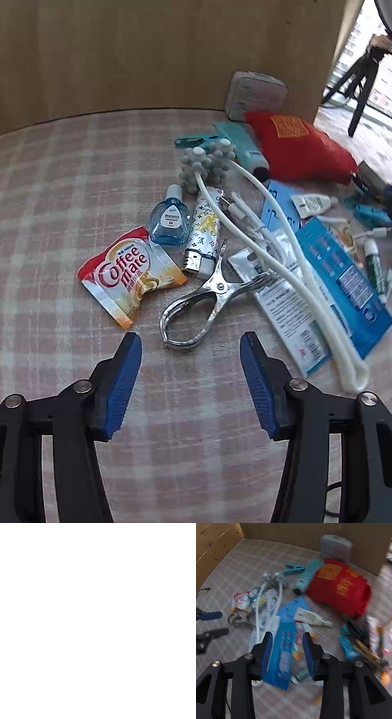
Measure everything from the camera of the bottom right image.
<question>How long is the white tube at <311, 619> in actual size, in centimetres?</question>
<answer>Approximately 7.0 centimetres.</answer>
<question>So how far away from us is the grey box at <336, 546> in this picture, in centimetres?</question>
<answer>Approximately 18.5 centimetres.</answer>
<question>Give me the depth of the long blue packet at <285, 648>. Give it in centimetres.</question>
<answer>Approximately 18.1 centimetres.</answer>
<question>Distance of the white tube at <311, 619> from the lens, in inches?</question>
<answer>Approximately 7.6 inches.</answer>
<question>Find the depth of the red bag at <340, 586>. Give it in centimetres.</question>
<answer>Approximately 16.3 centimetres.</answer>
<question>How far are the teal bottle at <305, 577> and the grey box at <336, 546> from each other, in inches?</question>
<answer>Approximately 3.7 inches.</answer>
